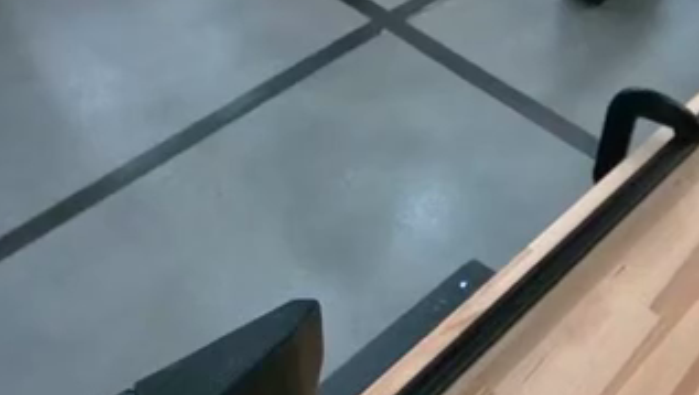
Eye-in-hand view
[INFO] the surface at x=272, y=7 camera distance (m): 2.43
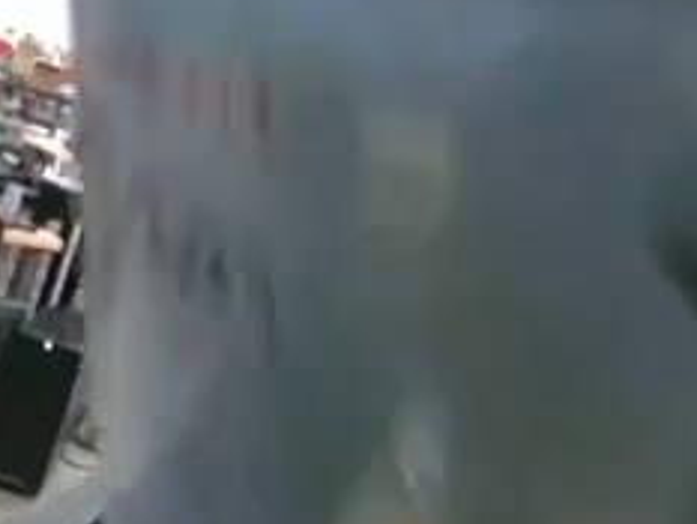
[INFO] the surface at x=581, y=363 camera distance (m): 0.06
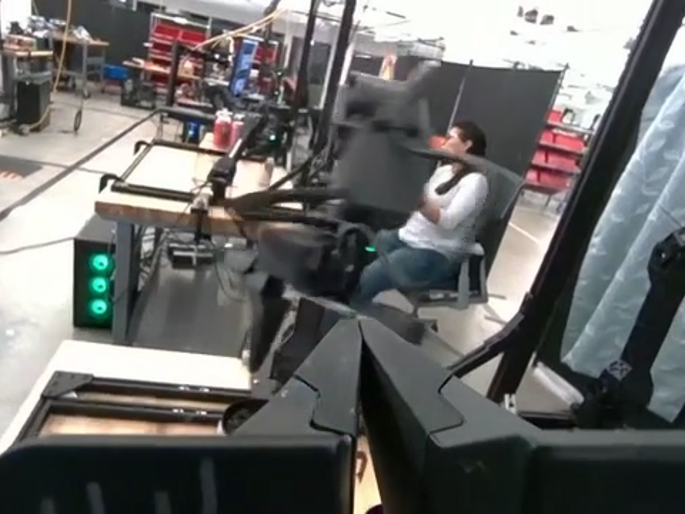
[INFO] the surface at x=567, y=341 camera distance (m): 2.51
